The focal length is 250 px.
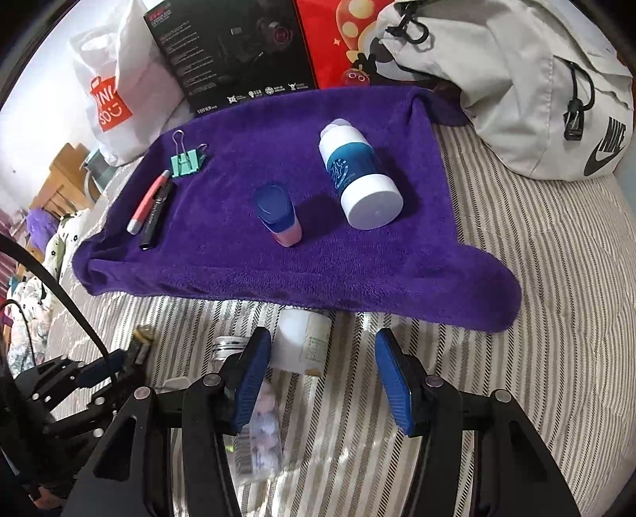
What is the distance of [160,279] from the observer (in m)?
0.14

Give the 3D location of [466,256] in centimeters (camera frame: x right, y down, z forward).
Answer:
(6.5, -0.6, 9.7)

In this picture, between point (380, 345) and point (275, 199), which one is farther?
point (275, 199)

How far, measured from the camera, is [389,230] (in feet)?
0.50

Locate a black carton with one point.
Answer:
(230, 52)

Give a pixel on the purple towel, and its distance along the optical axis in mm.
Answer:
[278, 222], 133 mm

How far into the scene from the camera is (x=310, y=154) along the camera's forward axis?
20.0 cm

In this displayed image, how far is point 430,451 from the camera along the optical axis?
4.6cm

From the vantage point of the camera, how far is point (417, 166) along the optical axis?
0.16 m

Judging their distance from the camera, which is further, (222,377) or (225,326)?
(225,326)

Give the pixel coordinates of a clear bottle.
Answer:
(260, 426)

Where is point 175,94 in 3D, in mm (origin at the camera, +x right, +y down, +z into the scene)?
(-238, -284, 261)

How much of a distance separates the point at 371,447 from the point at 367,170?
15.6 cm

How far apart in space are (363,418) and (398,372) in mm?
51

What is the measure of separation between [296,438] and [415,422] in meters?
0.08

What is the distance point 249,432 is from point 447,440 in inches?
3.39

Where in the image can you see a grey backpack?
(516, 80)

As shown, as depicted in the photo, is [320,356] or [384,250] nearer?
[320,356]

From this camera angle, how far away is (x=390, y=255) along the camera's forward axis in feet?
0.47

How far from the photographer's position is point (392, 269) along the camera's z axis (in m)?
0.14

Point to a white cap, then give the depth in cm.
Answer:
(303, 341), 11.4 cm

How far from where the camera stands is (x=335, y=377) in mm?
126
